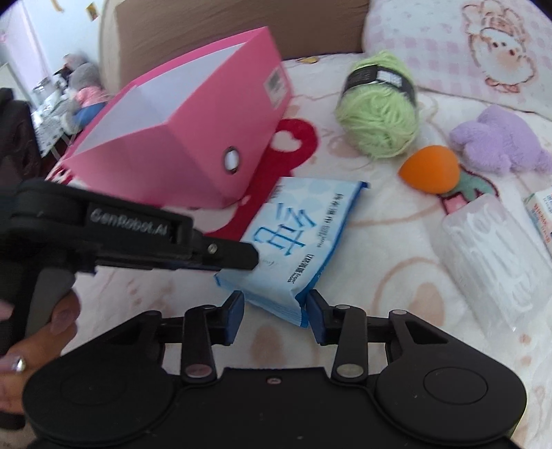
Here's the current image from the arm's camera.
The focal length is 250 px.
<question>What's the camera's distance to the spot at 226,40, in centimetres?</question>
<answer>Roughly 26.0 cm.</answer>
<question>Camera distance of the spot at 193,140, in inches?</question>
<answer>Somewhere near 7.0 in.</answer>
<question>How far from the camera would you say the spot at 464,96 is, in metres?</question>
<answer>About 0.209 m from the camera.</answer>
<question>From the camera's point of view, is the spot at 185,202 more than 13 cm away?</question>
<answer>Yes.</answer>
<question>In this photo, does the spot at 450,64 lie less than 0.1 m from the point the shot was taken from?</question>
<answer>No.</answer>
